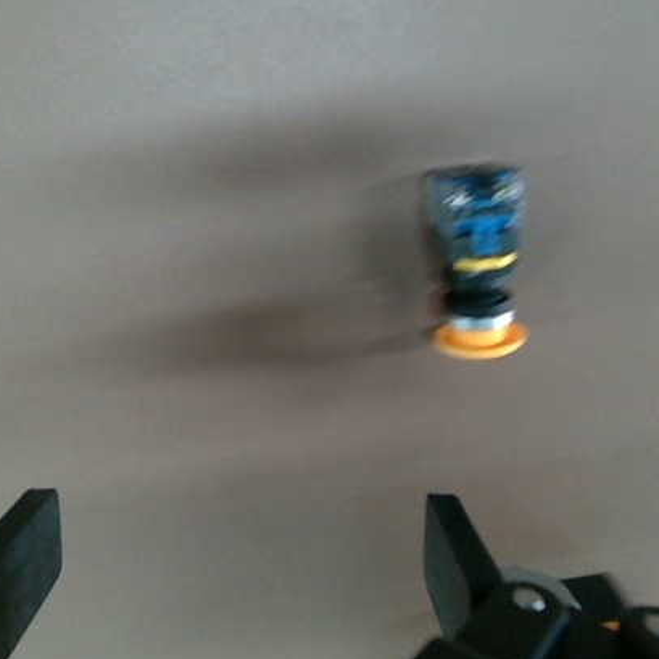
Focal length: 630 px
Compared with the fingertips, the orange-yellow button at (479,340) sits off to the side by 9.5 centimetres to the right.
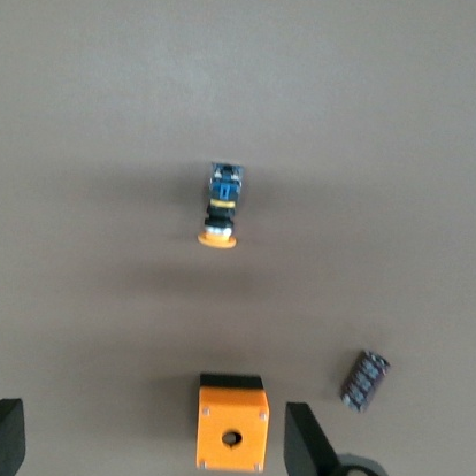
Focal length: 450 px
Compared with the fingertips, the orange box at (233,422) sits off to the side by 6.1 centimetres to the right.
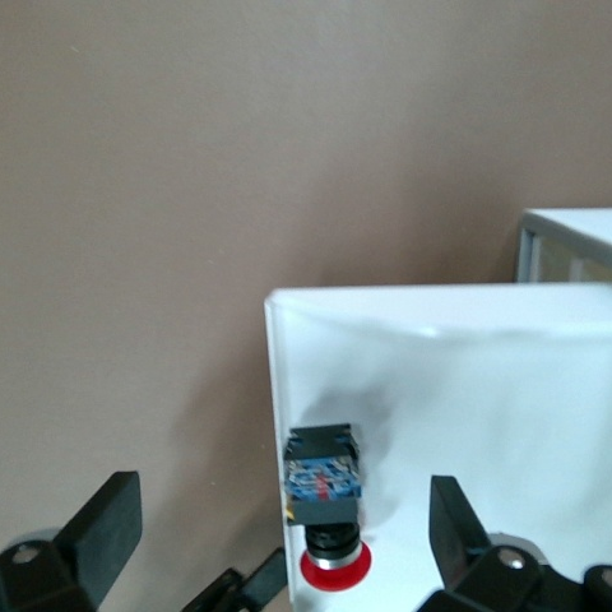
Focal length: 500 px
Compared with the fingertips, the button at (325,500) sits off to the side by 1.3 centimetres to the right.
